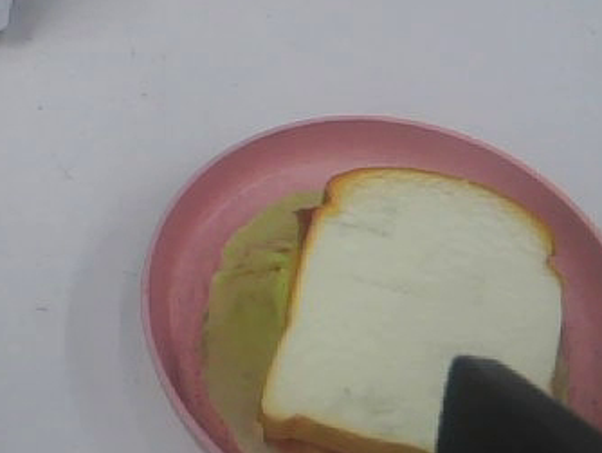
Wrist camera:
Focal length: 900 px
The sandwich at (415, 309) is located two hundred fifty-five millimetres from the end effector's fingertips.
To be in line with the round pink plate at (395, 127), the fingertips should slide one hundred fourteen millimetres to the right.
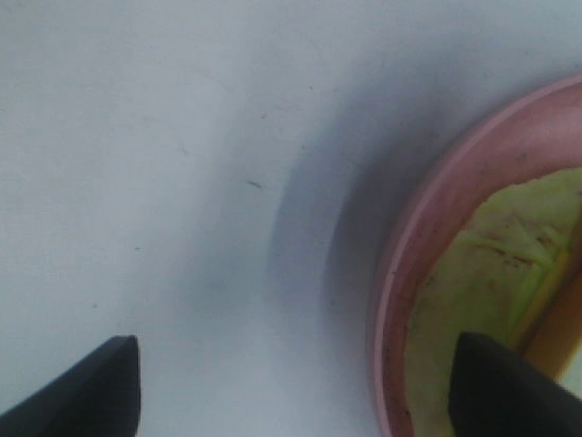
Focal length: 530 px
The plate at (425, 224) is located one hundred nine millimetres from the end effector's fingertips.
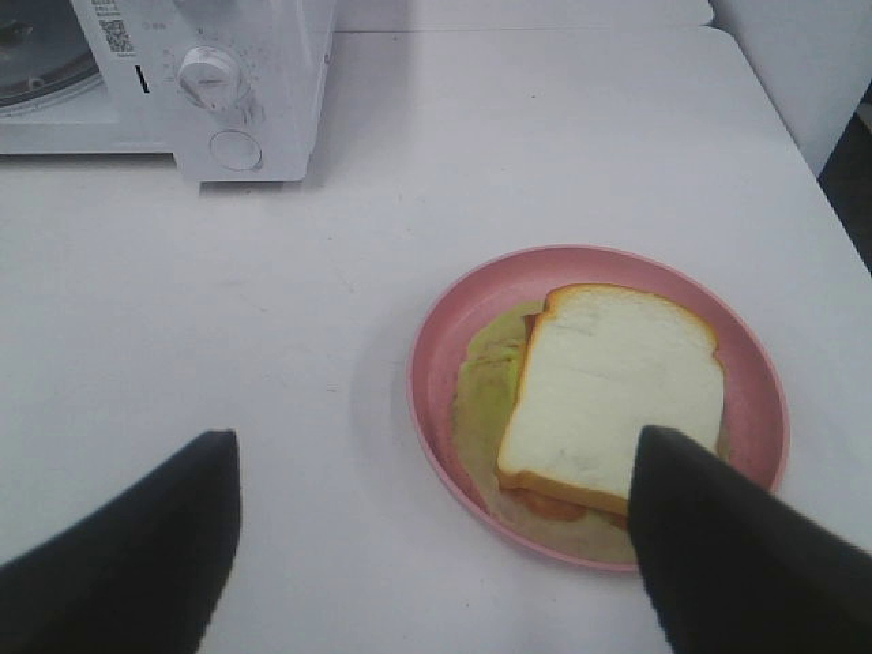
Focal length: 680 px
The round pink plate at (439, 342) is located two hundred ninety-eight millimetres from the end effector's fingertips.
